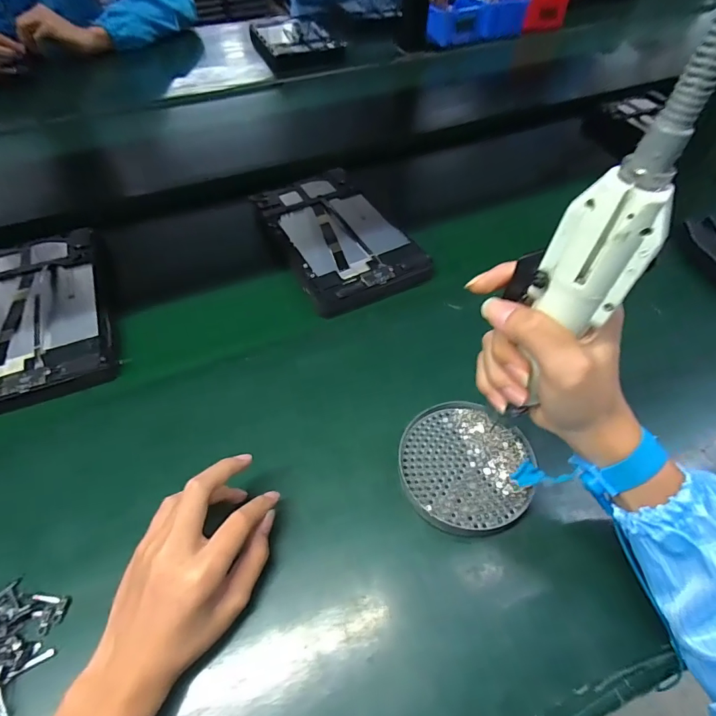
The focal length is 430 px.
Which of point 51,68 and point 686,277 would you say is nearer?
point 686,277

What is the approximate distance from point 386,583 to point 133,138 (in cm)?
130.3

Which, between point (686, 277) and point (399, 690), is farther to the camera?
point (686, 277)

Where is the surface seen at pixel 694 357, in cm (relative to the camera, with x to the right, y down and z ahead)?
(36.3, 0.0, 46.8)

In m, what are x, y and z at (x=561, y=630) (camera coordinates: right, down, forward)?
(0.146, 0.196, 0.313)

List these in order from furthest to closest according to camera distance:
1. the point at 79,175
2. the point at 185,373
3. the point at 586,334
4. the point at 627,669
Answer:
1. the point at 79,175
2. the point at 185,373
3. the point at 627,669
4. the point at 586,334

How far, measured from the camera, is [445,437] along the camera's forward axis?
0.393m

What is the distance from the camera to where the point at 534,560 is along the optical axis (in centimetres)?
34.4

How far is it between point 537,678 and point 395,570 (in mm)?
115

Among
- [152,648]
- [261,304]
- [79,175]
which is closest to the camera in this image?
[152,648]

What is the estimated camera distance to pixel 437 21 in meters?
0.979

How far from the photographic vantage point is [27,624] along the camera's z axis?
0.314 metres

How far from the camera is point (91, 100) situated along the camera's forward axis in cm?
104.3

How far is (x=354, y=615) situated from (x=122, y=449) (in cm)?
24.3

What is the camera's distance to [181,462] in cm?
38.4

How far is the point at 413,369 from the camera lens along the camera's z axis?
451 mm

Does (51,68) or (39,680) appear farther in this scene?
(51,68)

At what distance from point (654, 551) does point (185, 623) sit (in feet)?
0.991

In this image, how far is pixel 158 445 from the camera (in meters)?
0.391

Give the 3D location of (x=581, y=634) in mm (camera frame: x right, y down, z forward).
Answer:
(160, 198, 311)

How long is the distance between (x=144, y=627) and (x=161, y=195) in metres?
1.324

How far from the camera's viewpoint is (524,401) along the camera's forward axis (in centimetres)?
26.6

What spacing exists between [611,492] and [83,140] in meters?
1.387
